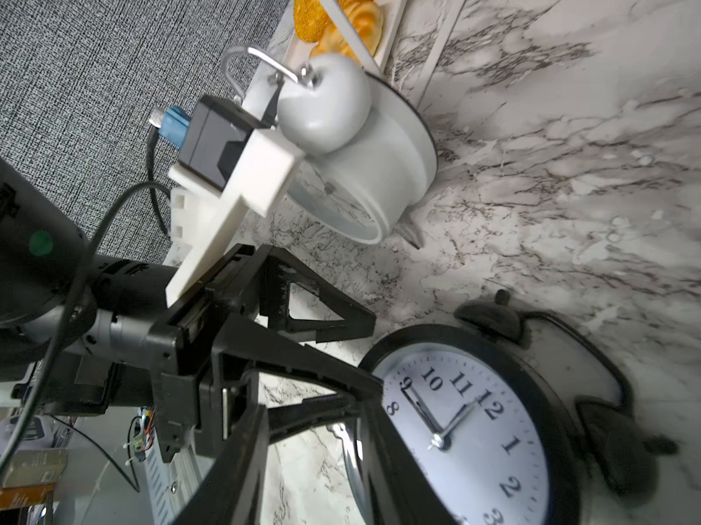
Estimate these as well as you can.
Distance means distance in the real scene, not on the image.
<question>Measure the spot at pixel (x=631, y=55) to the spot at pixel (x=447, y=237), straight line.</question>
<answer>~5.4 inches.</answer>
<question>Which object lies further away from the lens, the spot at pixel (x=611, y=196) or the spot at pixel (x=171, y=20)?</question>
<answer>The spot at pixel (x=171, y=20).</answer>
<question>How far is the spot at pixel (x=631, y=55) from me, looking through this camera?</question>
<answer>~7.6 inches.</answer>
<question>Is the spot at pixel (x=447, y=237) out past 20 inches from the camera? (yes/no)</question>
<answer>No.</answer>
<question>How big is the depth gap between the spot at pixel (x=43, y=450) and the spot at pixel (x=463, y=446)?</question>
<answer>~14.8 inches.</answer>
